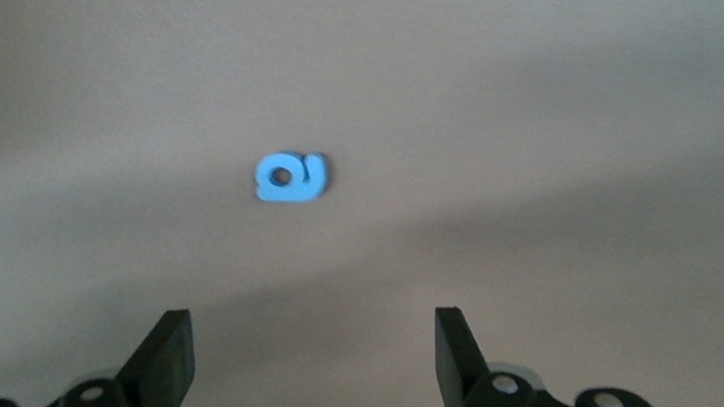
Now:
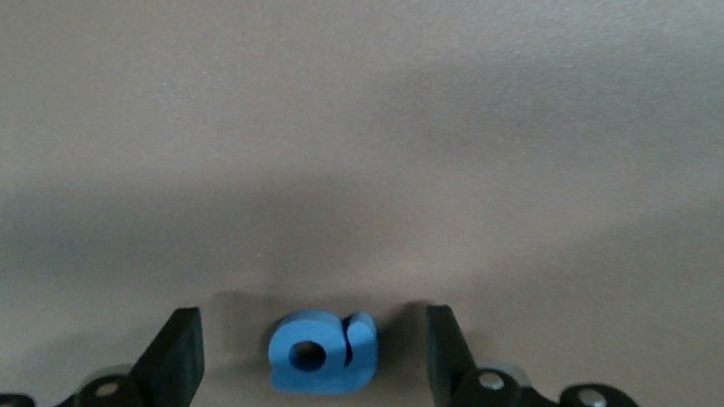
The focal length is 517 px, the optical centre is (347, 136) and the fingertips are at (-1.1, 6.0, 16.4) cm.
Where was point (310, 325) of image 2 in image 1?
[282, 156]
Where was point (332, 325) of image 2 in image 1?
[297, 158]
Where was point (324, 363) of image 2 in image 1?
[290, 181]
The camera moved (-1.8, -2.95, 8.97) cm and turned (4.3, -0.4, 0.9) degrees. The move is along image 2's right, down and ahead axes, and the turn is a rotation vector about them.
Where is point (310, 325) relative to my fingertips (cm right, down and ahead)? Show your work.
Match in image 1: (282, 156)
Lens distortion: small
Without the rotation = (282, 156) rotated by (-4.3, 0.4, -0.9) degrees = (286, 196)
Shift in y = 196 - 325 = -129 px
Pixels from centre = 196 - 136 = 60 px
Depth = (focal length * move down - pixels from centre * move ahead) / shift = (517 * (-2.95) - 60 * 8.97) / (-129) = (-1525.15 - 538.2) / (-129) = -2063.35 / (-129) = 16.0 cm
Right of the camera = (x - centre x) * depth / focal length = (310 - 347) * 16.0 / 517 = -1.1 cm
Down from the camera = (y - centre y) * depth / focal length = (325 - 136) * 16.0 / 517 = 5.8 cm
Offset = (right, down, depth) - fingertips = (-1.1, 5.8, 16.0) - (-1.1, 6.0, 16.4) = (0.0, -0.2, -0.4) cm
Between the fingers? yes
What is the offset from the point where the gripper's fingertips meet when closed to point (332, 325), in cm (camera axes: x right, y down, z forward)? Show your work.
Match in image 1: (297, 158)
Lens distortion: small
Without the rotation = (297, 158) rotated by (-4.3, 0.4, -0.9) degrees = (301, 198)
Shift in y = 198 - 325 = -127 px
Pixels from centre = 198 - 136 = 62 px
Depth = (focal length * move down - pixels from centre * move ahead) / shift = (517 * (-2.95) - 62 * 8.97) / (-127) = (-1525.15 - 556.14) / (-127) = -2081.29 / (-127) = 16.4 cm
Right of the camera = (x - centre x) * depth / focal length = (332 - 347) * 16.4 / 517 = -0.5 cm
Down from the camera = (y - centre y) * depth / focal length = (325 - 136) * 16.4 / 517 = 6.0 cm
Offset = (right, down, depth) - fingertips = (-0.5, 6.0, 16.4) - (-1.1, 6.0, 16.4) = (0.6, 0.0, 0.0) cm
Between the fingers? yes
